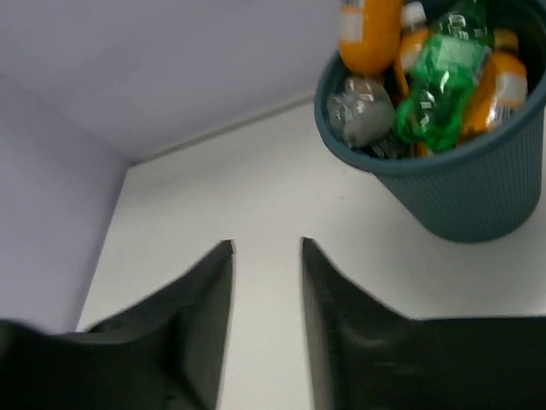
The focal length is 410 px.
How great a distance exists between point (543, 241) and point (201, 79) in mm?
683

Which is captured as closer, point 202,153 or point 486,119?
point 486,119

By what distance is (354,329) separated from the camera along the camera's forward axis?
0.229ft

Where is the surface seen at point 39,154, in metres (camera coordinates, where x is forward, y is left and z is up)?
(0.924, 0.533, 0.115)

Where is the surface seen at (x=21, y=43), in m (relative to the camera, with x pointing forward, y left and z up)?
(0.815, 0.510, 0.328)

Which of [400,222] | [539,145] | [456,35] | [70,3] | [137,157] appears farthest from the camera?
[137,157]

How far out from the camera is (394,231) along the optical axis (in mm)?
580

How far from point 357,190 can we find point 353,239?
8.5 centimetres

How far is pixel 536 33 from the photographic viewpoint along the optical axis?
1.134 ft

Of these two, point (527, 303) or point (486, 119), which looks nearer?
point (486, 119)

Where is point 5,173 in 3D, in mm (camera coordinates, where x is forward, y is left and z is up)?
(857, 566, 67)

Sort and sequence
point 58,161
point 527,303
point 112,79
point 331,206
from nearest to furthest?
point 527,303 < point 331,206 < point 112,79 < point 58,161

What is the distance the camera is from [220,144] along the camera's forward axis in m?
0.917

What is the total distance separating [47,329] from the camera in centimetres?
87.5

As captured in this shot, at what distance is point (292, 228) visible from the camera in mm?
689

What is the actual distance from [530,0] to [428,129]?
138mm

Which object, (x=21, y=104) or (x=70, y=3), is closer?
(x=70, y=3)

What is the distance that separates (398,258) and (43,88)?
0.864m

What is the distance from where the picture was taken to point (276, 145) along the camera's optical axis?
807mm

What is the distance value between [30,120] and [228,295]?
98.4 centimetres

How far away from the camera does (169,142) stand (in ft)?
3.485

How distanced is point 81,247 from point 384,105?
0.838 meters

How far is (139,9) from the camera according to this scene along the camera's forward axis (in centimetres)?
71.8
